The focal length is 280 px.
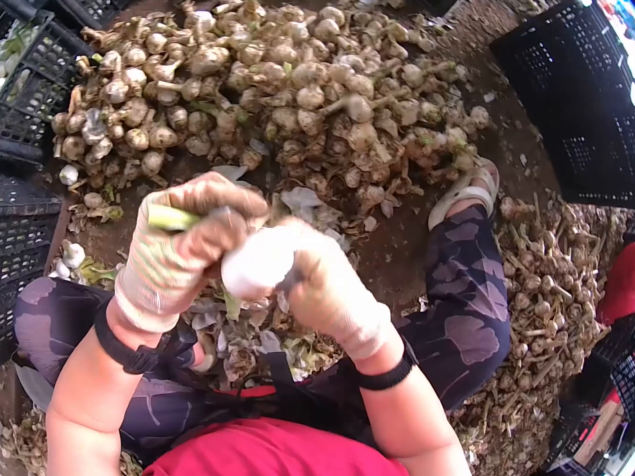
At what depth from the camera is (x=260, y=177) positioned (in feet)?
1.791

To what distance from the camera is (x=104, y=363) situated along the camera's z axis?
157 millimetres

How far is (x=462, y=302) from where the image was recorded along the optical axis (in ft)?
1.067

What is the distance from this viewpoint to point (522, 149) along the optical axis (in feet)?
2.098

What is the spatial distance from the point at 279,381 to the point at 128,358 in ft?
0.771

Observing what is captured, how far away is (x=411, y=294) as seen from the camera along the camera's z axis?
619mm

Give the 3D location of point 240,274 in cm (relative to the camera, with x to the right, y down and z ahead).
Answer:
(-4.4, 2.1, 15.5)

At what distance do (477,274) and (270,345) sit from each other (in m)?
0.399

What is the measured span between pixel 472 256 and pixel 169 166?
24.33 inches

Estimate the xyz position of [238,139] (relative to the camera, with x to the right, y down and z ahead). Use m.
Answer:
(-0.145, -0.186, 0.481)

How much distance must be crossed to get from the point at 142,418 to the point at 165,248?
259 mm

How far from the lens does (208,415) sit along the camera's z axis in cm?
27.0

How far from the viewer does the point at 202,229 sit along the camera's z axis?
0.153 m

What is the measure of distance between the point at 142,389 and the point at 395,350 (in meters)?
0.286

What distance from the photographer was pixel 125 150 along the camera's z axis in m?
0.442

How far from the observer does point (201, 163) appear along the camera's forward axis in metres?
0.547

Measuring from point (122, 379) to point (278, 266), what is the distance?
0.177 meters

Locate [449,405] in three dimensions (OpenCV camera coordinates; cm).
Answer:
(17.2, 20.4, 27.2)

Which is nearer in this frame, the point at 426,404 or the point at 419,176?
the point at 426,404

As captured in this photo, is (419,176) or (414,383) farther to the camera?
(419,176)
